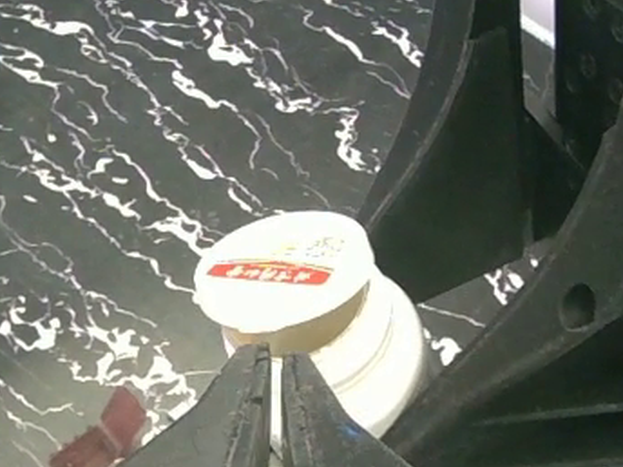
depth to the surface at (450, 314): 60cm
more remote of the surface at (44, 8) and the surface at (538, 428): The surface at (44, 8)
foreground pick, the surface at (524, 160) vs the surface at (317, 250): The surface at (317, 250)
Distance (the surface at (538, 428), the surface at (317, 250)): 7cm
the surface at (40, 0) distance from viewpoint: 70cm
sensor-to-surface at (502, 466) distance: 19cm
the surface at (44, 8) distance from the surface at (40, 0): 1cm
